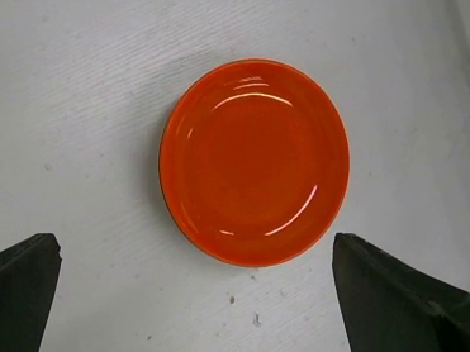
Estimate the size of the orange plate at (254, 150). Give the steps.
Actual span ≈ 14.9 cm
Opposite edges: (254, 60), (254, 266)
Span in pixels = 266 - 60 = 206 px
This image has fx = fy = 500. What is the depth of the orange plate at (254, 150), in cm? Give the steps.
Distance from the camera = focal length × actual span / span in pixels = 500 × 14.9 / 206 = 36.2 cm
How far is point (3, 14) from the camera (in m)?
0.332
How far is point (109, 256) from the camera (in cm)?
36.0
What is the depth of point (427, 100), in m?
0.439
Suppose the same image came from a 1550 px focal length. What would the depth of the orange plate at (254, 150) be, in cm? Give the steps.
Distance from the camera = focal length × actual span / span in pixels = 1550 × 14.9 / 206 = 112.1 cm
